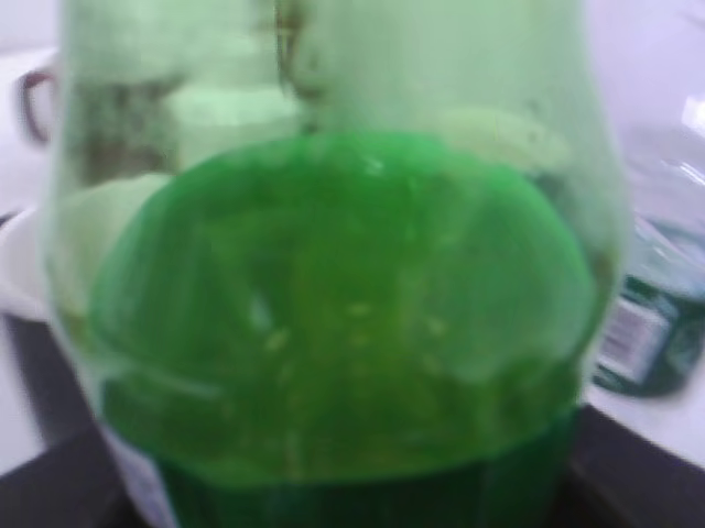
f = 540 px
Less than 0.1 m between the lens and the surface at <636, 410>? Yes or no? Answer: No
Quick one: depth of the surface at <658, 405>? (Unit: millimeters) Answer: 221 mm
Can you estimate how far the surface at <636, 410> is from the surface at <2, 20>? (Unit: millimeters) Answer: 642 mm
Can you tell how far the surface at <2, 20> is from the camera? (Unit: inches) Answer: 21.5 in
